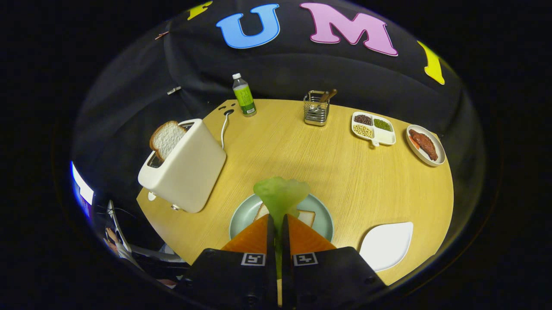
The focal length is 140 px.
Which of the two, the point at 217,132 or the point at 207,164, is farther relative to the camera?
the point at 217,132

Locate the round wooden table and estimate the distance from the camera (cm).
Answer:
(302, 150), 39.7 cm

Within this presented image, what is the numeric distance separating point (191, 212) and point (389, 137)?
0.63m

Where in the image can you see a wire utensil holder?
[316,108]

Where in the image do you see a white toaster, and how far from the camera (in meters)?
[187,165], 0.257 meters

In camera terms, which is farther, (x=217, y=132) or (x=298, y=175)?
(x=217, y=132)

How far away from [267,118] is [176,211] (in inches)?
20.06

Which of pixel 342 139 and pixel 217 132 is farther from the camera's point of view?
pixel 217 132

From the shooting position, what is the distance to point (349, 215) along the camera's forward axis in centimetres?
25.4

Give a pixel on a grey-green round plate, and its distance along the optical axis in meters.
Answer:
(322, 211), 0.256 meters

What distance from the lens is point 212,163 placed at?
34.2cm

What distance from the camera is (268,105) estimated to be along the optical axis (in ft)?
2.09

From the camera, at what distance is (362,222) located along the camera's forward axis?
236 millimetres

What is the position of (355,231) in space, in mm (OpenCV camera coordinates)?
(157, 169, 226)

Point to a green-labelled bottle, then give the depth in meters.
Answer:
[244,96], 0.490 meters

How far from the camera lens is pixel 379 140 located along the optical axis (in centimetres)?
35.0

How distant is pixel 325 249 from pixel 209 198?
337 mm

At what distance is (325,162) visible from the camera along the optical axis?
0.36 meters

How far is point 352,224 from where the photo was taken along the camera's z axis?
0.784 feet

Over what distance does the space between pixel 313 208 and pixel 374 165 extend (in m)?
0.22

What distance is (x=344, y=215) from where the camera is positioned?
25.8 cm

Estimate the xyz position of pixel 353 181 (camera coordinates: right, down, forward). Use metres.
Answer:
(0.177, 0.059, 0.306)

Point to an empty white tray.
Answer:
[386,245]
